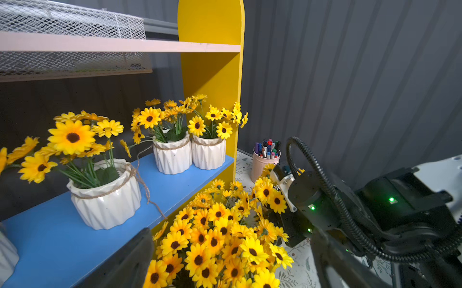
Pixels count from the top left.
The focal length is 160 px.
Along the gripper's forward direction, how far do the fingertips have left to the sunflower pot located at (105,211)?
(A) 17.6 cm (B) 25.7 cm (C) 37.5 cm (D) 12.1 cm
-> D
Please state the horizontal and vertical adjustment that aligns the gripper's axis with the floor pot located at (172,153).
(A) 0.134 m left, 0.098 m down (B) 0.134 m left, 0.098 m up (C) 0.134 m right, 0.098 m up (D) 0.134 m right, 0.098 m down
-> A
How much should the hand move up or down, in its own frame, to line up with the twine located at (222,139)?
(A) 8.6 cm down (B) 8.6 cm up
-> A
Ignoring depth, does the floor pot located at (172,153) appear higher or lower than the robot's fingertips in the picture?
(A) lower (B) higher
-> B
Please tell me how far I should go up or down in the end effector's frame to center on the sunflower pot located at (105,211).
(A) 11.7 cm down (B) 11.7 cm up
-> A
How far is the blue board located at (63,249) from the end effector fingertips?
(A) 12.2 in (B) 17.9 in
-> A
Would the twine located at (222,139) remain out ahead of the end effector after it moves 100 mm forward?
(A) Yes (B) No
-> A
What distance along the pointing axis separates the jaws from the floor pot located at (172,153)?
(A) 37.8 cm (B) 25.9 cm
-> B
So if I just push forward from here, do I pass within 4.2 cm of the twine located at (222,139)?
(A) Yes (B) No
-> B
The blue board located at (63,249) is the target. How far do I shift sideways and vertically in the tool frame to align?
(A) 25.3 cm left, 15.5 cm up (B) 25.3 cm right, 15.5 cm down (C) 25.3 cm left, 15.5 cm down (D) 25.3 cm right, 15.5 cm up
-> C
